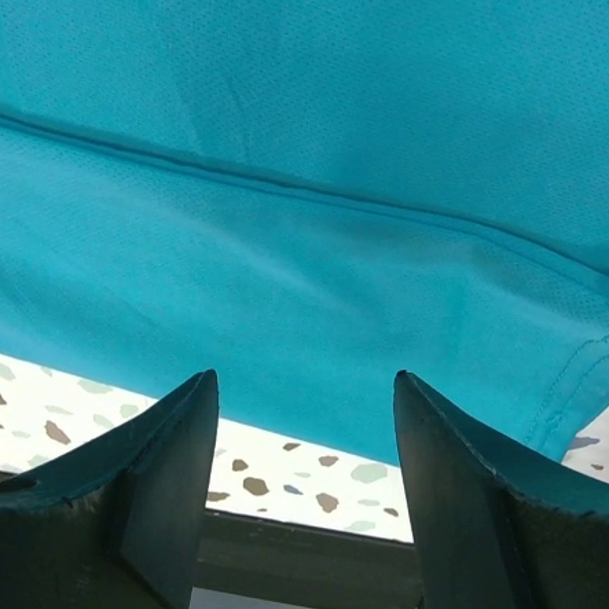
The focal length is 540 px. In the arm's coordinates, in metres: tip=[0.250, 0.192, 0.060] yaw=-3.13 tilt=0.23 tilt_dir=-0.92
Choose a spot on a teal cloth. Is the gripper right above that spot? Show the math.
Teal cloth: at (315, 186)
Going straight down, the gripper lands at: (326, 272)
Offset right in the picture: about -0.005 m
Offset up in the picture: about 0.033 m
Picture right, in the arm's axes = (cos(yaw), sin(yaw)) = (cos(-3.13), sin(-3.13)) = (-1.000, -0.012)
Picture up, in the arm's axes = (-sin(yaw), cos(yaw)) = (0.012, -1.000)
Move = offset right * picture right + offset up * picture up = -0.005 * (-1.000, -0.012) + 0.033 * (0.012, -1.000) = (0.005, -0.033) m
Target = tip + move = (0.250, 0.192) + (0.005, -0.033) = (0.255, 0.159) m
Length of the move = sqrt(0.005^2 + (-0.033)^2) = 0.033 m
Lined up (within 0.02 m)? 0.033 >= 0.02, so no
